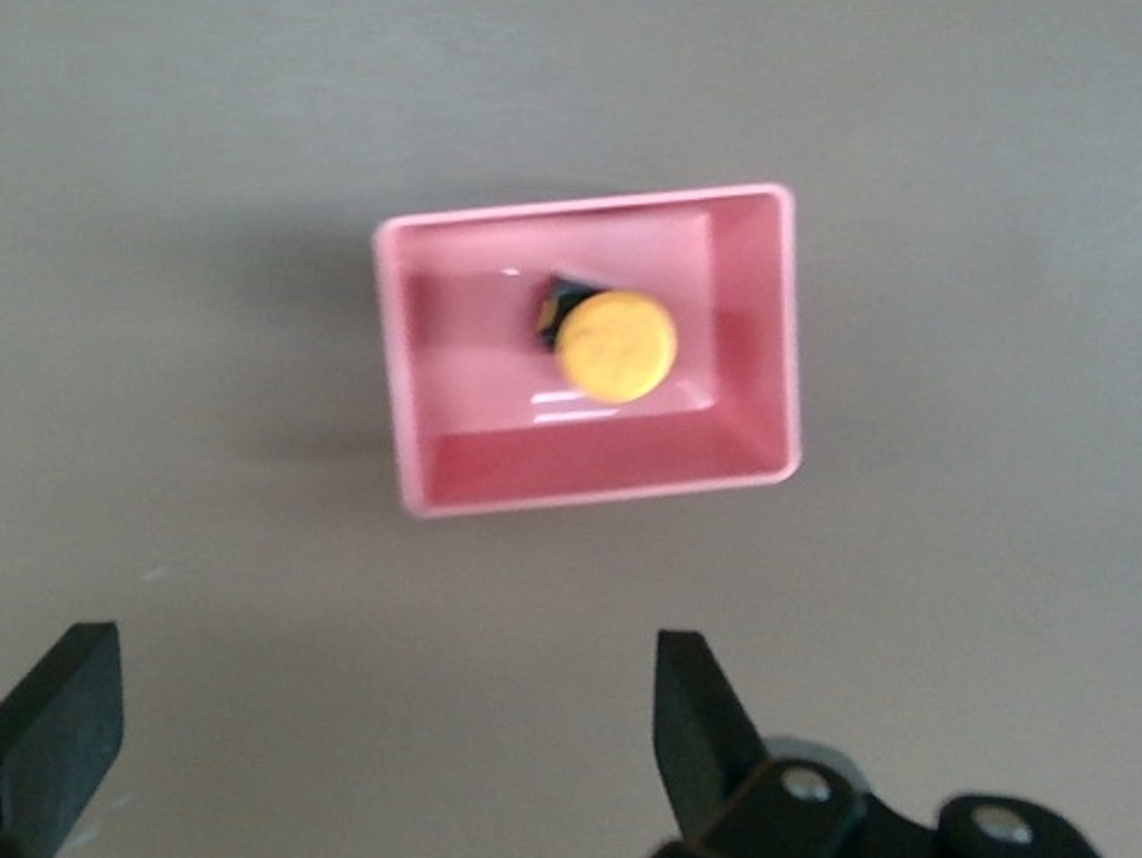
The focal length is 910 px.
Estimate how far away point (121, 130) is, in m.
0.37
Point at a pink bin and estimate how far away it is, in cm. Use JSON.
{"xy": [494, 433], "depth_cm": 39.3}
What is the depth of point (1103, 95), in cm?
38.3
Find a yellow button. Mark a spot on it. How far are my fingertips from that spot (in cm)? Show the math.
Where the fingertips would meet: at (397, 652), depth ≈ 16.4 cm
Yellow button: at (616, 342), depth ≈ 31.1 cm
Forward = object depth - fingertip depth = 31.1 - 16.4 = 14.7 cm
Right of the fingertips ≈ 6.5 cm
Down from the fingertips ≈ -5.3 cm
Distance = √(forward² + right² + down²) = √(14.7² + 6.5² + (-5.3)²) = 16.9 cm
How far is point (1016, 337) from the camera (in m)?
0.40
